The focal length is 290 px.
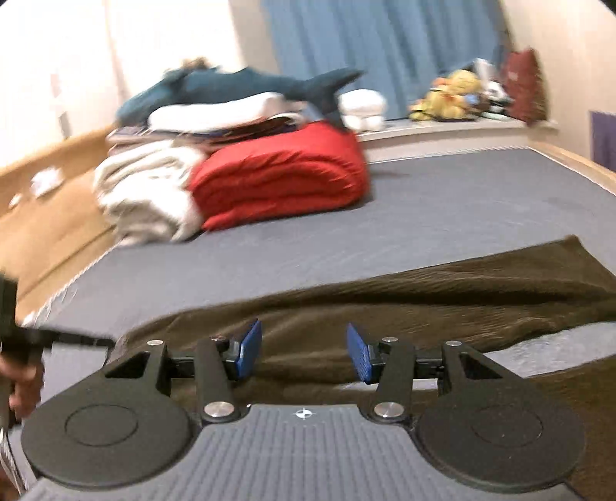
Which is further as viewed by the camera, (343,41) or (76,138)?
(343,41)

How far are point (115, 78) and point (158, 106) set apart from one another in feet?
2.703

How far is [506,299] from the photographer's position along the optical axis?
1.100 ft

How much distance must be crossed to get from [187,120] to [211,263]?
615mm

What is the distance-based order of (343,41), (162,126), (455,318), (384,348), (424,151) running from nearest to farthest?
(384,348) < (455,318) < (162,126) < (424,151) < (343,41)

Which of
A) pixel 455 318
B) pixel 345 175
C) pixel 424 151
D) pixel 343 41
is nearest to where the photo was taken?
pixel 455 318

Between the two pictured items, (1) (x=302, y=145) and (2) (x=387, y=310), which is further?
(1) (x=302, y=145)

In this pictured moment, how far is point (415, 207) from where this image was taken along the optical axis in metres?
0.767

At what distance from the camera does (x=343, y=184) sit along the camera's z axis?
831mm

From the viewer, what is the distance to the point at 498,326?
319mm

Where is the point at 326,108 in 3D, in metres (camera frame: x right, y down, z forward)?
(0.068, -0.538, 0.912)

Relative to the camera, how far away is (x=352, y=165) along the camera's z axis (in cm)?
83.7

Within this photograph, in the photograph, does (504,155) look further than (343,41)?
No

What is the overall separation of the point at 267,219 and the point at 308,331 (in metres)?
0.676

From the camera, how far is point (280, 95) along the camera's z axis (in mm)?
936

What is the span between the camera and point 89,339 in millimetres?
286

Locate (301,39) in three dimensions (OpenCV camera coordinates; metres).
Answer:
(-0.043, -1.591, 1.619)

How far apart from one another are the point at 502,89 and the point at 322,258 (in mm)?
1375

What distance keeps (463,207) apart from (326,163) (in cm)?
41.2

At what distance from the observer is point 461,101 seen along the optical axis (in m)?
1.163

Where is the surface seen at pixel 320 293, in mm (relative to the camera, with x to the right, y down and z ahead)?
(20, 46, 428)

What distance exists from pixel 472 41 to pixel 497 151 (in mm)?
1049

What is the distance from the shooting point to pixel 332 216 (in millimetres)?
858
